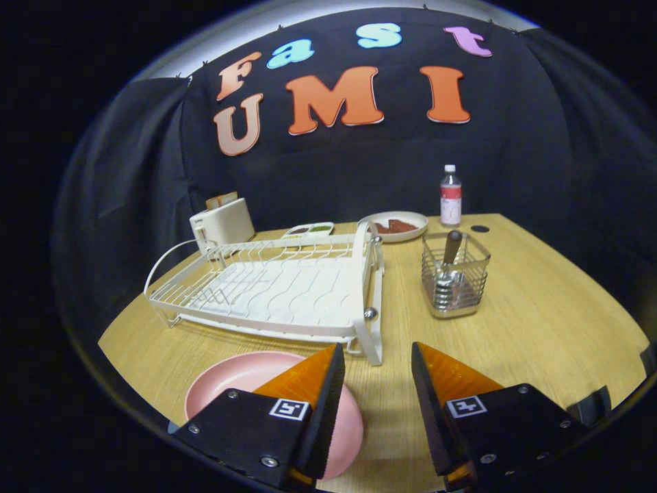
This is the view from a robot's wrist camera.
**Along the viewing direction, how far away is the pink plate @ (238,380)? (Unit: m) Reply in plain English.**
The depth of the pink plate @ (238,380) is 0.198m.

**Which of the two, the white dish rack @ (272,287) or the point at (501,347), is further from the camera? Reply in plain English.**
Measured from the camera, the farther of the white dish rack @ (272,287) and the point at (501,347) is the white dish rack @ (272,287).

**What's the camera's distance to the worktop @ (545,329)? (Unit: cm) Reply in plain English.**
Seen from the camera, the worktop @ (545,329) lies at a depth of 15.0cm.

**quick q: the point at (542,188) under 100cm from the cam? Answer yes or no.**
Yes

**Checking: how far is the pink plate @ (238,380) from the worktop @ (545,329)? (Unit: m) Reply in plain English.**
A straight line from the pink plate @ (238,380) to the worktop @ (545,329) would be 0.370m long.

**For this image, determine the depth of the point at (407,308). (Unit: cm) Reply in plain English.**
In this image, the depth of the point at (407,308) is roughly 27.6cm.

